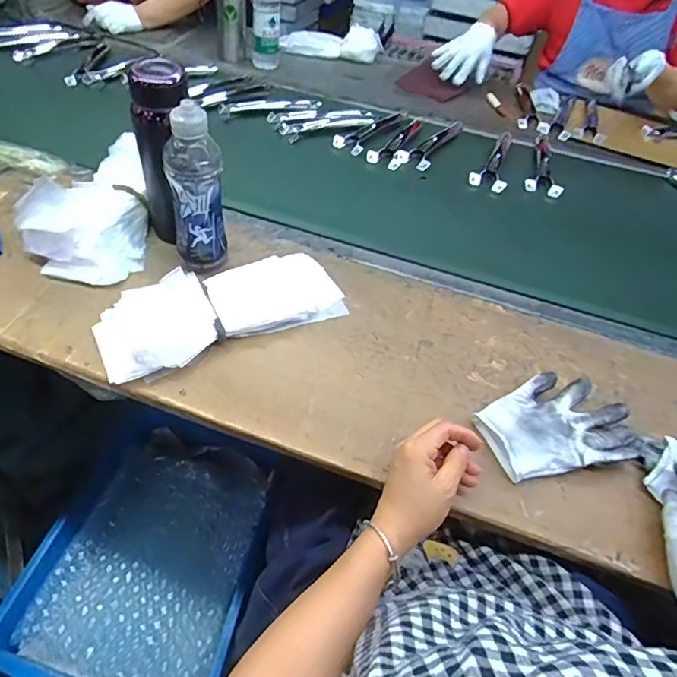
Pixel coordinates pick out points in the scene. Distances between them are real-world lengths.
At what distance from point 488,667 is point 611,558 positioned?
0.31 metres

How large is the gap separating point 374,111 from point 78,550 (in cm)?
104.8

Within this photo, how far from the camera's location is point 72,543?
2.760 feet

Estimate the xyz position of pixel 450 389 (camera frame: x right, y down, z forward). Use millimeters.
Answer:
(135, 61, 619)

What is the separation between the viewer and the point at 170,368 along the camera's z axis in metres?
0.56

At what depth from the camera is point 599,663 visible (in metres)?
0.27

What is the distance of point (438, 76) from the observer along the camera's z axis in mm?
1183

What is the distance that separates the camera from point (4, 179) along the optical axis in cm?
74.6

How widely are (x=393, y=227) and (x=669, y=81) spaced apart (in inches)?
28.48

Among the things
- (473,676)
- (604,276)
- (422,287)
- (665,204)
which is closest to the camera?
(473,676)

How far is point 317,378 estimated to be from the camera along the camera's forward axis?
597 mm

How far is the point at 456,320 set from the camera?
0.69 metres

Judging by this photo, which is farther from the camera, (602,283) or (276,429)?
(602,283)

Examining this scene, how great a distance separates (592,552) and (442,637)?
23.4 centimetres

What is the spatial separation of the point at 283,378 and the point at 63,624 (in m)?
0.57

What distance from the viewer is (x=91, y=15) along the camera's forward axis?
46.43 inches

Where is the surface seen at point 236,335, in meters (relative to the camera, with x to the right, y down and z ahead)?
(-0.127, -0.004, 0.614)

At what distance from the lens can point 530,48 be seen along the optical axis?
4.610ft

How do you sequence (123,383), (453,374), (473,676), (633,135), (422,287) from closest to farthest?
1. (473,676)
2. (123,383)
3. (453,374)
4. (422,287)
5. (633,135)

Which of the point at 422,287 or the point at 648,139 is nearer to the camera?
the point at 422,287

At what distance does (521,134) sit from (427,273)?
1.803ft

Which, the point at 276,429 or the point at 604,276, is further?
the point at 604,276

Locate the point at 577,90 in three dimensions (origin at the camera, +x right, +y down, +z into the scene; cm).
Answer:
(59.7, -62.3, 125.1)
